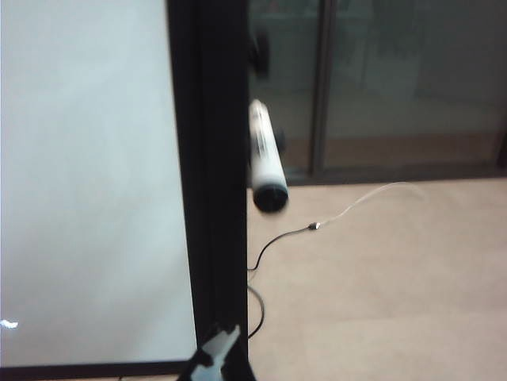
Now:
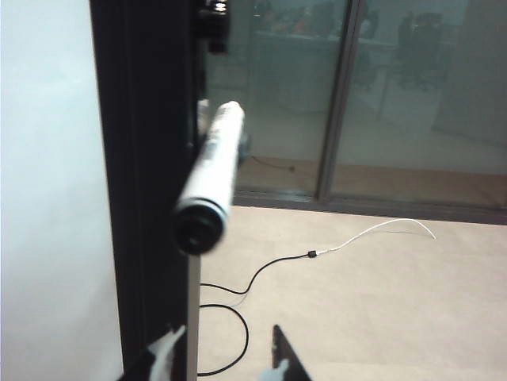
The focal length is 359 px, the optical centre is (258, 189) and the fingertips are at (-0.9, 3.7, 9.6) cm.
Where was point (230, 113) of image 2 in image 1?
[262, 113]
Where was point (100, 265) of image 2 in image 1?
[175, 244]
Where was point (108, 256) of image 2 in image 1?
[182, 236]
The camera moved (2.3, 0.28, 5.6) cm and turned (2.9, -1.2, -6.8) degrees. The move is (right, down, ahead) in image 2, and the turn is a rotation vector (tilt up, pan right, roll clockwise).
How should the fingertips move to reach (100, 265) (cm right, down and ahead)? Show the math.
In image 1: (175, 244)
Lens distortion: small
Without the rotation = (175, 244) rotated by (-2.9, 1.2, 6.8) degrees = (175, 253)
Shift in x = 175 − 100 = 75 px
Pixels from centre = 175 − 258 = -83 px
Depth = (focal length × move right − pixels from centre × move ahead) / shift = (359 × 2.3 − (-83) × 5.6) / 75 = (825.7 − (-464.8)) / 75 = 1290.5 / 75 = 17.2 cm
Right of the camera = (x − centre x) × depth / focal length = (100 − 258) × 17.2 / 359 = -7.6 cm
Down from the camera = (y − centre y) × depth / focal length = (265 − 189) × 17.2 / 359 = 3.6 cm
From the fingertips = (right, down, depth) − fingertips = (-7.6, 3.6, 17.2) − (-0.9, 3.7, 9.6) = (-6.7, -0.1, 7.6) cm
Between the fingers? no
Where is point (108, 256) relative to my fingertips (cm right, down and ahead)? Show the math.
In image 1: (182, 236)
Lens distortion: small
Without the rotation = (182, 236) rotated by (-2.9, 1.2, 6.8) degrees = (183, 245)
Shift in x = 183 − 108 = 75 px
Pixels from centre = 183 − 258 = -75 px
Depth = (focal length × move right − pixels from centre × move ahead) / shift = (359 × 2.3 − (-75) × 5.6) / 75 = (825.7 − (-420)) / 75 = 1245.7 / 75 = 16.6 cm
Right of the camera = (x − centre x) × depth / focal length = (108 − 258) × 16.6 / 359 = -6.9 cm
Down from the camera = (y − centre y) × depth / focal length = (256 − 189) × 16.6 / 359 = 3.1 cm
From the fingertips = (right, down, depth) − fingertips = (-6.9, 3.1, 16.6) − (-0.9, 3.7, 9.6) = (-6.0, -0.6, 7.0) cm
Between the fingers? no
